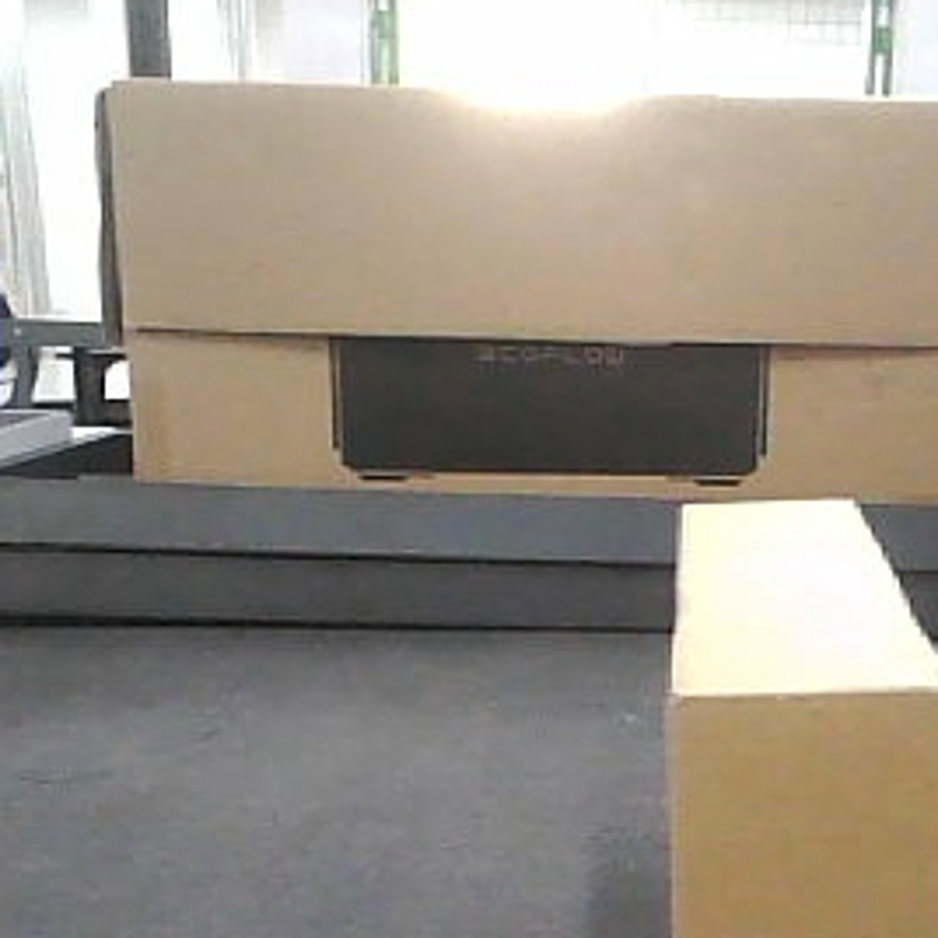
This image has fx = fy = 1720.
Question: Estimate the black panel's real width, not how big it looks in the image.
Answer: roughly 7.2 centimeters

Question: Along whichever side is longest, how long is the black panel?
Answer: roughly 24.7 centimeters

